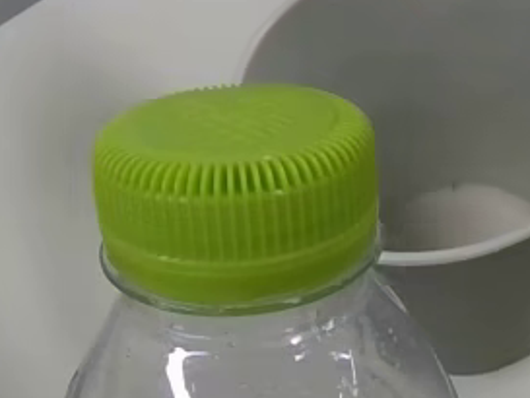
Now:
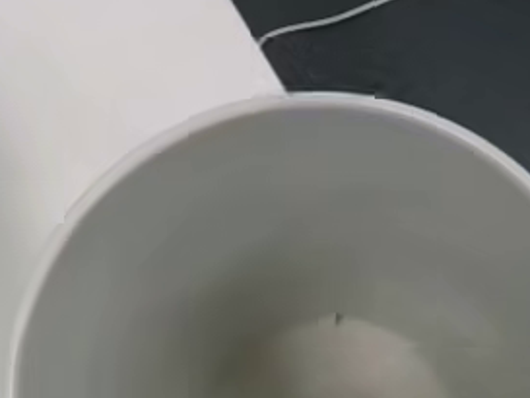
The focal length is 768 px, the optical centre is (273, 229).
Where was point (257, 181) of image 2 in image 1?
[381, 22]
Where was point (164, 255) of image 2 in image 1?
[321, 88]
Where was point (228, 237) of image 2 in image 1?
[364, 82]
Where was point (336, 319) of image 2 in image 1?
[453, 187]
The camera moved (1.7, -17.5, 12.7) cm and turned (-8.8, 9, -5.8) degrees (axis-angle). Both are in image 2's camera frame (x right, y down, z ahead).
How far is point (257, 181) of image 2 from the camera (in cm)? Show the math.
Same point in image 1: (381, 22)
Lens distortion: small
Without the rotation = (381, 22) rotated by (8.8, -9, 5.8) degrees = (289, -101)
Shift in y = -101 − 181 = -282 px
Pixels from centre = -101 − 229 = -330 px
Depth = (focal length × move down − pixels from centre × move ahead) ÷ shift = (768 × (-17.5) − (-330) × 12.7) ÷ (-282) = (-13440 − (-4191)) ÷ (-282) = -9249 ÷ (-282) = 32.8 cm
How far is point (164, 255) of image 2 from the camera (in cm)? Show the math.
Same point in image 1: (321, 88)
Lens distortion: small
Without the rotation = (321, 88) rotated by (8.8, -9, 5.8) degrees = (220, -39)
Shift in y = -39 − 255 = -294 px
Pixels from centre = -39 − 229 = -268 px
Depth = (focal length × move down − pixels from centre × move ahead) ÷ shift = (768 × (-17.5) − (-268) × 12.7) ÷ (-294) = (-13440 − (-3403.6)) ÷ (-294) = -10036.4 ÷ (-294) = 34.1 cm
